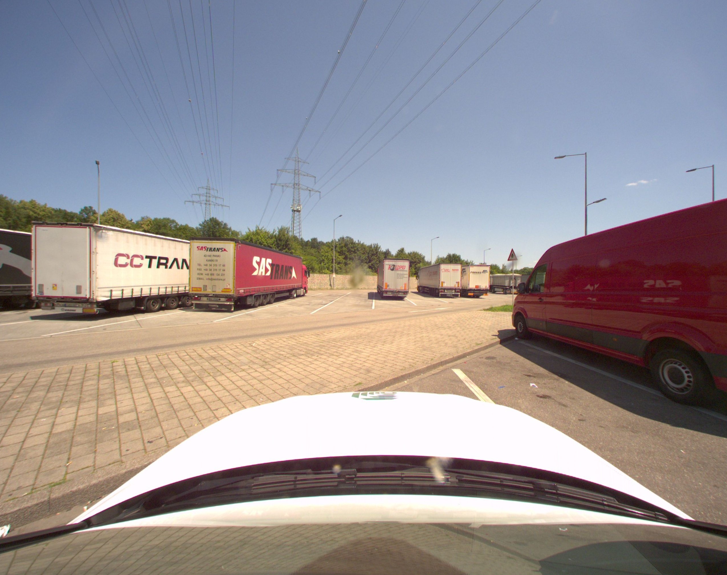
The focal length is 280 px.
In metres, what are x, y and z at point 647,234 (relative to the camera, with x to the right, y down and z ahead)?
(4.22, -0.78, 4.01)

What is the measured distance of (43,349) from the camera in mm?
7037

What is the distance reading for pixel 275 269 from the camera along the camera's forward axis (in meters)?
21.1

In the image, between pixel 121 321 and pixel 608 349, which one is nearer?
pixel 608 349

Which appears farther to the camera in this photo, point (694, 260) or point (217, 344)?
point (217, 344)

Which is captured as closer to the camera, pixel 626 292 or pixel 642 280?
pixel 642 280

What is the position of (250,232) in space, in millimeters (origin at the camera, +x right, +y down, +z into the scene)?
(-18397, -8819, 45582)

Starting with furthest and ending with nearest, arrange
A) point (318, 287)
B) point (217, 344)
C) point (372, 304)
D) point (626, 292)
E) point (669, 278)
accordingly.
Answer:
point (318, 287)
point (372, 304)
point (217, 344)
point (626, 292)
point (669, 278)

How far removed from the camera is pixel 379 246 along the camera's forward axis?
62.9 metres

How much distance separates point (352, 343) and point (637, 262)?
5443mm

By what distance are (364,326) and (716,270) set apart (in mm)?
7497

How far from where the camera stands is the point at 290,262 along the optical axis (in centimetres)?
2481

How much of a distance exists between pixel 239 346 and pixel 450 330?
606cm

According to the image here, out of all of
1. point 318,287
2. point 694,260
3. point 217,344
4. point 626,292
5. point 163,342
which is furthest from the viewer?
point 318,287

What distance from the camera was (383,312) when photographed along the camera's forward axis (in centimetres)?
1626

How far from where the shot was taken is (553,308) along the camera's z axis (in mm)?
6253

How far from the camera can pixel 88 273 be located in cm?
1167

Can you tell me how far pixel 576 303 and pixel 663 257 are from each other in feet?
6.19

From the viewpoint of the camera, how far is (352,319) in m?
12.6

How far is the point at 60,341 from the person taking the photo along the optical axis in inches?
318

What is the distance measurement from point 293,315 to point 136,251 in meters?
7.99

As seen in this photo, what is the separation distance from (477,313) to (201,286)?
578 inches

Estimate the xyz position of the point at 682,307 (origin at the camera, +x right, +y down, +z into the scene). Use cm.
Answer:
(406, 25, 342)
